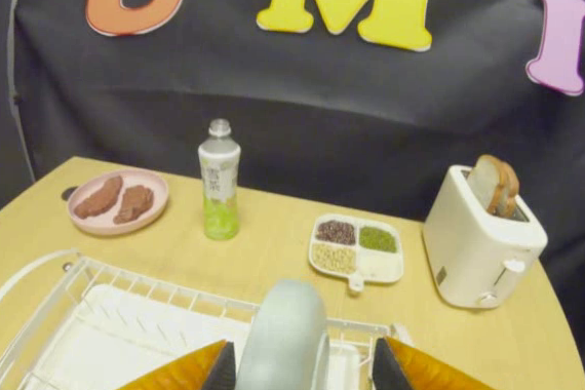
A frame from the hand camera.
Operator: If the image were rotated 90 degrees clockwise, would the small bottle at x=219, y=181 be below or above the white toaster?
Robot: Above.
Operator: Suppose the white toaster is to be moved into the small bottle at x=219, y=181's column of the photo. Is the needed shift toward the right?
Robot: No.
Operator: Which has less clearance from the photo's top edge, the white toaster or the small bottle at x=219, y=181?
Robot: The small bottle.
